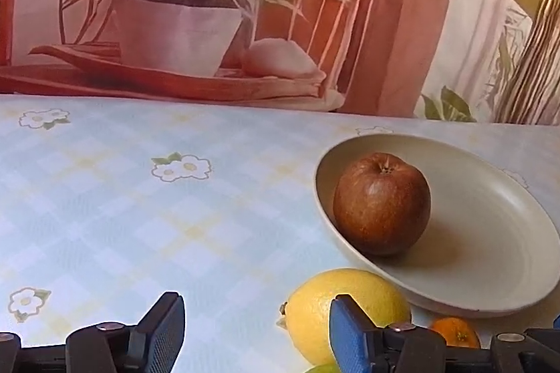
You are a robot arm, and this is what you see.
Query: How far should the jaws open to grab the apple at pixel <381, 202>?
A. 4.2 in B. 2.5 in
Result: B.
